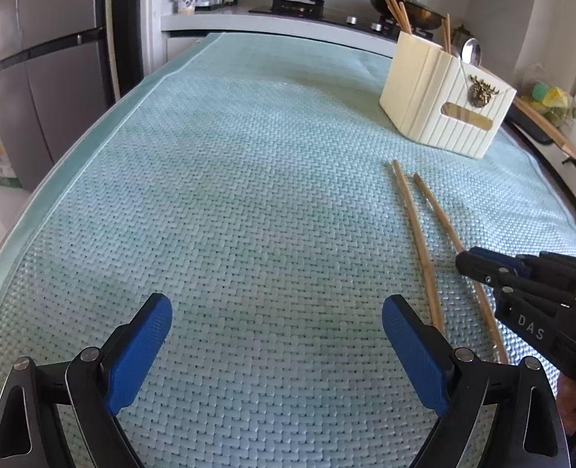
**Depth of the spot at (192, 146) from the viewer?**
23 centimetres

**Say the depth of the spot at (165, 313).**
10 centimetres

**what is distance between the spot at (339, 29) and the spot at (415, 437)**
83 centimetres

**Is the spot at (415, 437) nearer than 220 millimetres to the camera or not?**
yes

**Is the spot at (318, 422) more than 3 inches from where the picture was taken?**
yes

